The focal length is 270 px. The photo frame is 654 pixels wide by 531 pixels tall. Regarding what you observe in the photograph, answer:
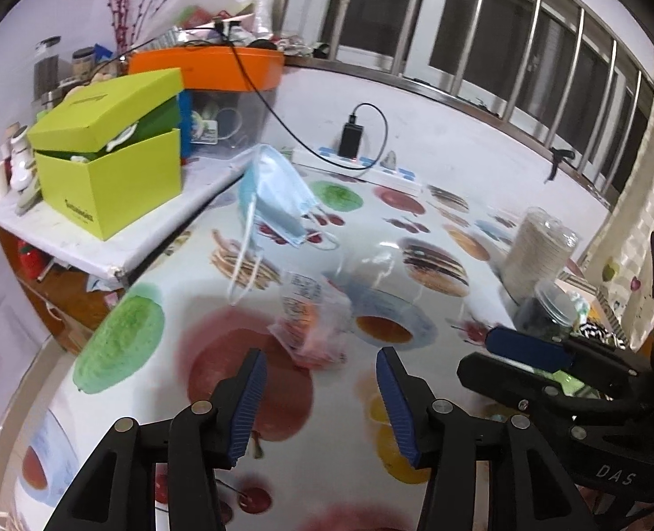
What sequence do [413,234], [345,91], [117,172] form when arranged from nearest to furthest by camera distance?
1. [117,172]
2. [413,234]
3. [345,91]

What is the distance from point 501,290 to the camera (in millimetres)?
321

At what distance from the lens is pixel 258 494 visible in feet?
0.361

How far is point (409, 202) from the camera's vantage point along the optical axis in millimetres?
468

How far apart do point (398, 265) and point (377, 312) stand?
0.275 feet

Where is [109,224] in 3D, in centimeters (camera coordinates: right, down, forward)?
(-24.8, -5.3, 24.0)

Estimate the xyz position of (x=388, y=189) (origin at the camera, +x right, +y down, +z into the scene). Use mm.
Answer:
(115, -144, 495)

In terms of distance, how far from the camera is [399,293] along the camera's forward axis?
0.269 metres

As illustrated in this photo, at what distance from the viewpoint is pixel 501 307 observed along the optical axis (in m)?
0.292

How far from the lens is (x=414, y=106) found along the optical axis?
507 mm

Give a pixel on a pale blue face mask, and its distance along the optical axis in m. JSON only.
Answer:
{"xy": [274, 198], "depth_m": 0.252}

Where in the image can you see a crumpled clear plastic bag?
(314,322)

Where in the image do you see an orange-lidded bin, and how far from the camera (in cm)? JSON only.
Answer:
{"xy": [218, 70], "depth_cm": 32.5}

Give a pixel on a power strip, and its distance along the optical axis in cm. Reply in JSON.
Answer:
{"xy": [355, 167], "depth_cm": 49.1}

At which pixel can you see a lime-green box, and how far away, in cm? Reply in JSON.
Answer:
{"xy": [111, 172], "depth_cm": 21.4}

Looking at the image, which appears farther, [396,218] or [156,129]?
[396,218]

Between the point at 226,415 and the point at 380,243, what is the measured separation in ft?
0.944

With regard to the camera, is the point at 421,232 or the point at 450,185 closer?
the point at 421,232

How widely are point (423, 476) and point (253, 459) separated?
11.1 centimetres

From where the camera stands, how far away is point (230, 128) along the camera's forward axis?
457mm

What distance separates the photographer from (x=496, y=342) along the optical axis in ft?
0.476

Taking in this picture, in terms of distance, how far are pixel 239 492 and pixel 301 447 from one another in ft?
0.159
